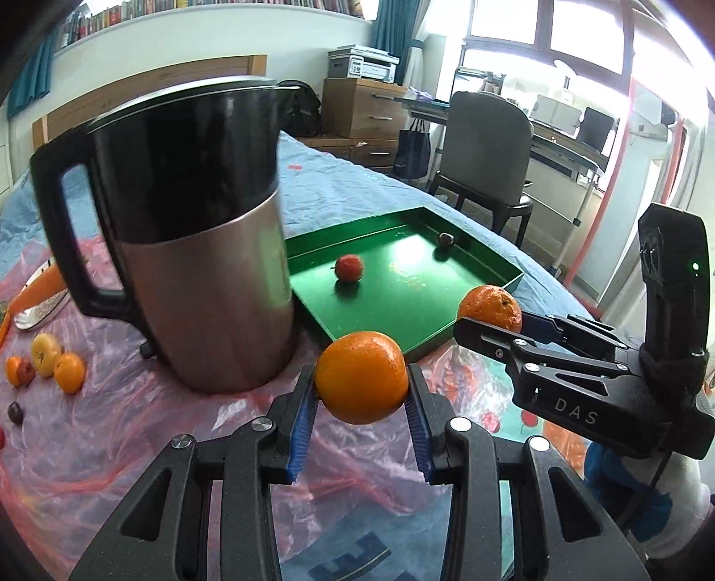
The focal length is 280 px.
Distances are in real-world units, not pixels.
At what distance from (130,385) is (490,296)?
1.050ft

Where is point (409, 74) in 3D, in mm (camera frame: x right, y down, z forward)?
(379, -1700, 1497)

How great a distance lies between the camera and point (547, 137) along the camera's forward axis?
1.084 m

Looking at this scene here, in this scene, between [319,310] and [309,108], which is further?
[309,108]

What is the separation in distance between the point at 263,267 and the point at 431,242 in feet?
1.066

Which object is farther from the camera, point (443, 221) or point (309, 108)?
point (309, 108)

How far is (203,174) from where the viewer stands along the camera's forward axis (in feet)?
0.366

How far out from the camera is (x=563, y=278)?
1.347 m

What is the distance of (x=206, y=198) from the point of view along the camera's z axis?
0.120m

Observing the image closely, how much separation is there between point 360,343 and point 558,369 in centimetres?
8.9

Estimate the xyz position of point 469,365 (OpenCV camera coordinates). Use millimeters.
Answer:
(114, 64, 258)

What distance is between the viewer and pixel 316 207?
1.590ft

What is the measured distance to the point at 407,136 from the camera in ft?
4.833

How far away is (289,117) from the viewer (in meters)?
1.354

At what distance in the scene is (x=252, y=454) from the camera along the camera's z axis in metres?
0.063

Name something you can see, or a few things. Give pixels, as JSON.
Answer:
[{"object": "pink plastic sheet", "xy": [90, 447]}]

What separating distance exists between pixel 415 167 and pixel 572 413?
183.1cm

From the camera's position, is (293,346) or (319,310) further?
(319,310)
